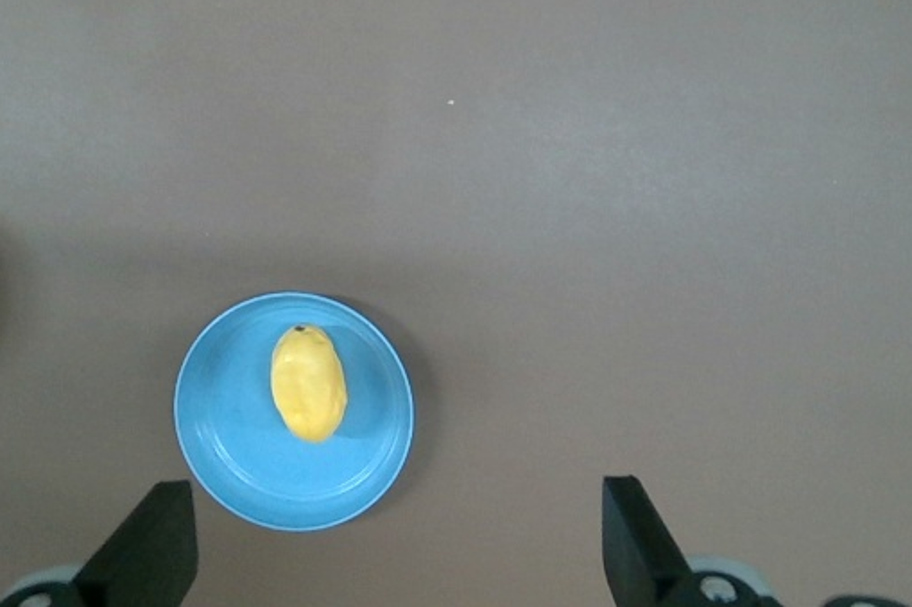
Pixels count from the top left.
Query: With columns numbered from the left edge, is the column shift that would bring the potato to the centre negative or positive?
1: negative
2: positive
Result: 2
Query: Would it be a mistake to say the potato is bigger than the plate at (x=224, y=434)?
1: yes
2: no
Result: 1
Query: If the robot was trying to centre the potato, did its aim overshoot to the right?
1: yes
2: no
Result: 1
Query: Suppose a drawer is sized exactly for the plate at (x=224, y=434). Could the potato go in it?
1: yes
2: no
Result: 1
